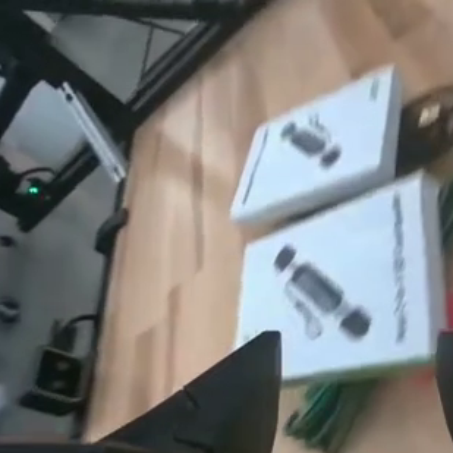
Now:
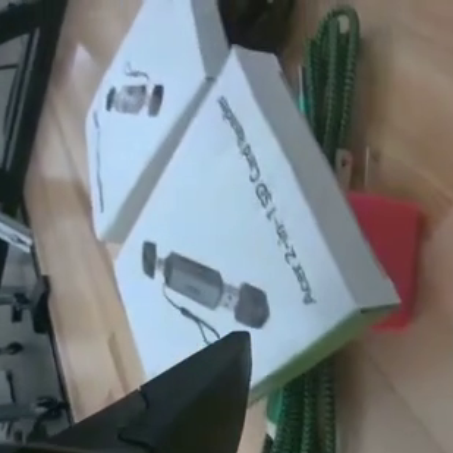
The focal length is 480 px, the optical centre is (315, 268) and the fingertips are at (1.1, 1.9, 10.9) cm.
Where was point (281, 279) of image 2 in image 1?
[386, 318]
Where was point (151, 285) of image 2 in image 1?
[277, 275]
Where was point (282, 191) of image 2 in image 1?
[413, 270]
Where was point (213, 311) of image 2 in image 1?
[324, 314]
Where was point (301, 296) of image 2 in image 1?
[395, 334]
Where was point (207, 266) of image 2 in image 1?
[335, 283]
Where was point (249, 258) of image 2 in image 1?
[371, 295]
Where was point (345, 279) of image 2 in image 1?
[431, 337]
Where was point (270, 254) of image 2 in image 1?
[386, 300]
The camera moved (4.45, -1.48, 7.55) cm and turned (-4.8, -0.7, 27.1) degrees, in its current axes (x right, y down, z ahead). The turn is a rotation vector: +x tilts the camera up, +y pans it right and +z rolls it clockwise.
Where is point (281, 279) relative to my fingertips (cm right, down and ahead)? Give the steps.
In image 1: (386, 318)
Lens distortion: small
Corrected for the turn = (386, 318) rotated by (4.8, 0.7, -27.1) degrees = (397, 240)
Parallax in x = 397 - 281 = 116 px
Pixels from centre = 397 - 315 = 82 px
Depth = (focal length * move right - pixels from centre * move ahead) / parallax = (480 * 4.45 - 82 * 7.55) / 116 = (2136 - 619.1) / 116 = 1516.9 / 116 = 13.1 cm
Right of the camera = (x - centre x) * depth / focal length = (281 - 315) * 13.1 / 480 = -0.9 cm
Down from the camera = (y - centre y) * depth / focal length = (279 - 268) * 13.1 / 480 = 0.3 cm
From the fingertips = (right, down, depth) - fingertips = (-0.9, 0.3, 13.1) - (1.1, 1.9, 10.9) = (-2.0, -1.6, 2.2) cm
If I closed now, would that point be between the fingertips? no
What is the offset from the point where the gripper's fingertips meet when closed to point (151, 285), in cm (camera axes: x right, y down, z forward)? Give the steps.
In image 1: (277, 275)
Lens distortion: small
Corrected for the turn = (277, 275) rotated by (4.8, 0.7, -27.1) degrees = (281, 251)
Parallax in x = 281 - 151 = 130 px
Pixels from centre = 281 - 315 = -34 px
Depth = (focal length * move right - pixels from centre * move ahead) / parallax = (480 * 4.45 - (-34) * 7.55) / 130 = (2136 - (-256.7)) / 130 = 2392.7 / 130 = 18.4 cm
Right of the camera = (x - centre x) * depth / focal length = (151 - 315) * 18.4 / 480 = -6.3 cm
Down from the camera = (y - centre y) * depth / focal length = (285 - 268) * 18.4 / 480 = 0.7 cm
From the fingertips = (right, down, depth) - fingertips = (-6.3, 0.7, 18.4) - (1.1, 1.9, 10.9) = (-7.4, -1.2, 7.5) cm
If I closed now, would that point be between the fingertips? no
